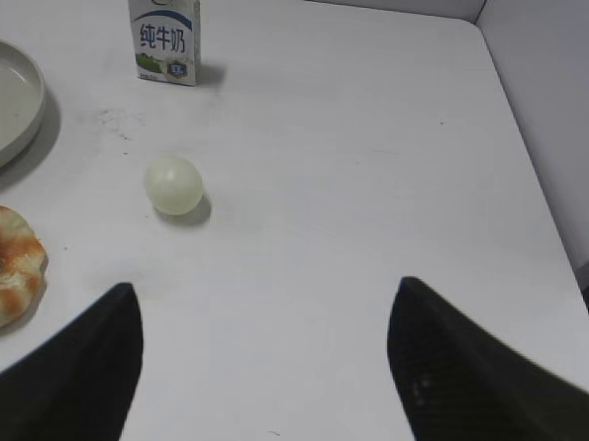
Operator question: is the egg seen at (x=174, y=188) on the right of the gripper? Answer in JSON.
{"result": false}
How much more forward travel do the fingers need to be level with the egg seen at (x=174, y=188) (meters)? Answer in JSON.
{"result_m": 0.258}
